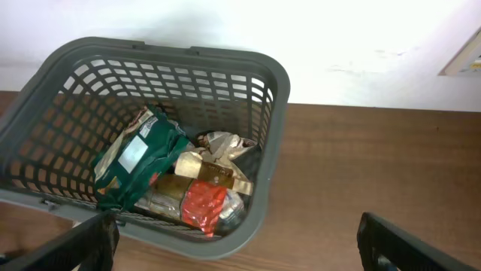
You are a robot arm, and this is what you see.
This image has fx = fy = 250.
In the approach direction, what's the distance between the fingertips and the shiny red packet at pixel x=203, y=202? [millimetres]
284 mm.

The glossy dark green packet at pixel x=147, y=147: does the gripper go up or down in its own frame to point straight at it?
Down.

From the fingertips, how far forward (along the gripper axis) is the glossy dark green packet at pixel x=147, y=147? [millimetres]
321 mm.

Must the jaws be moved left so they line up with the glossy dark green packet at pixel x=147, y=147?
Yes.

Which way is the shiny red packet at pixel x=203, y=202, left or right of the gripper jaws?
Left.

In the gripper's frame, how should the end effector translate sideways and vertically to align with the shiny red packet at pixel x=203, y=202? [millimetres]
66 mm left, 229 mm down.

